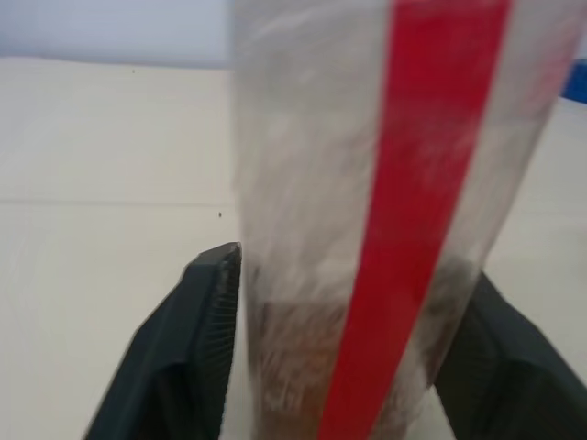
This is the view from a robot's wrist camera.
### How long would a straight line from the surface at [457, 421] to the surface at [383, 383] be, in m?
0.015

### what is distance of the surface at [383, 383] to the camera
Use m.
0.066

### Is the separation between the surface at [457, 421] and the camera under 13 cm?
yes

